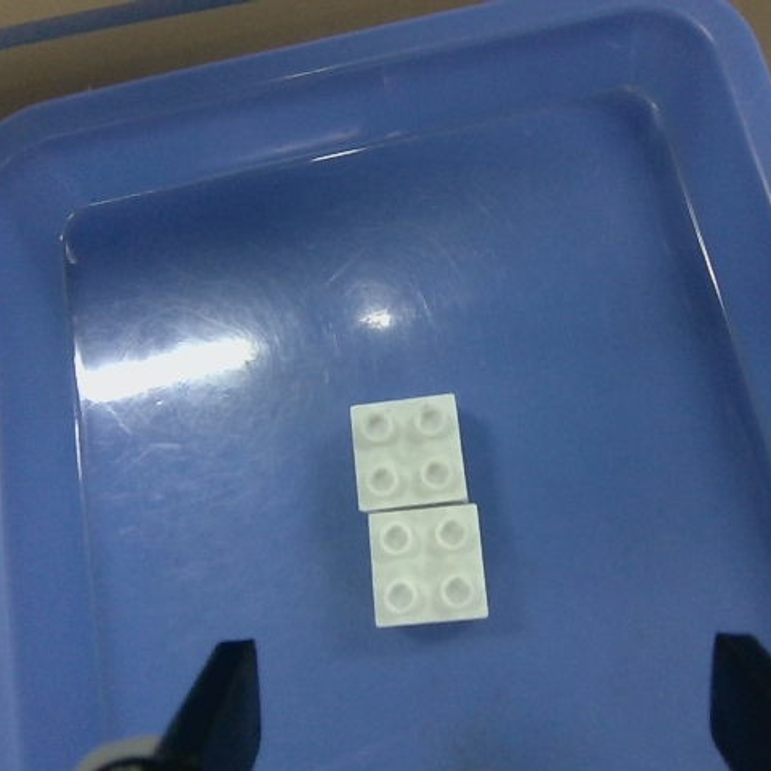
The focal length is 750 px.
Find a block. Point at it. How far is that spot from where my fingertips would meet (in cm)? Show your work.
Where the fingertips would meet: at (480, 654), depth ≈ 16.0 cm
Block: at (424, 550), depth ≈ 21.4 cm
Ahead = object depth − fingertip depth = 21.4 − 16.0 = 5.4 cm
Right of the fingertips ≈ -1.2 cm
Down from the fingertips ≈ -1.0 cm
Straight-line distance = √(ahead² + right² + down²) = √(5.4² + (-1.2)² + (-1.0)²) = 5.6 cm
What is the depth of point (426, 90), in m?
0.26
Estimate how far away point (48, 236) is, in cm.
26.6
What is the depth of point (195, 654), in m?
0.23
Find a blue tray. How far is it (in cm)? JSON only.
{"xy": [538, 209], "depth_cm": 25.8}
